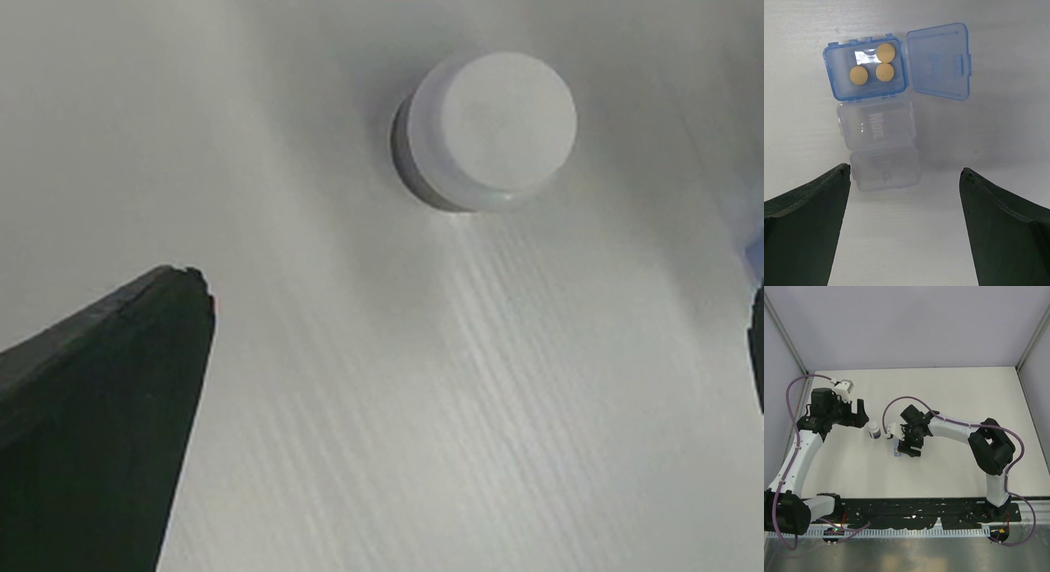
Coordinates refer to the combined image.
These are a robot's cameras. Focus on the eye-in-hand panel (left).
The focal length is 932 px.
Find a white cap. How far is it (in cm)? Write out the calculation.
Position in the image: (484, 131)
Edge pixels: (484, 53), (484, 211)
Size in the image = 211 - 53 = 158 px
Physical size ≈ 4.5 cm
Distance from the camera = focal length · physical size / size in the image = 932 · 4.5 / 158 = 26.5 cm
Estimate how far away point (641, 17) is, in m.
0.357
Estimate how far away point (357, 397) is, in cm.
32.8
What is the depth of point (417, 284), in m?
0.335
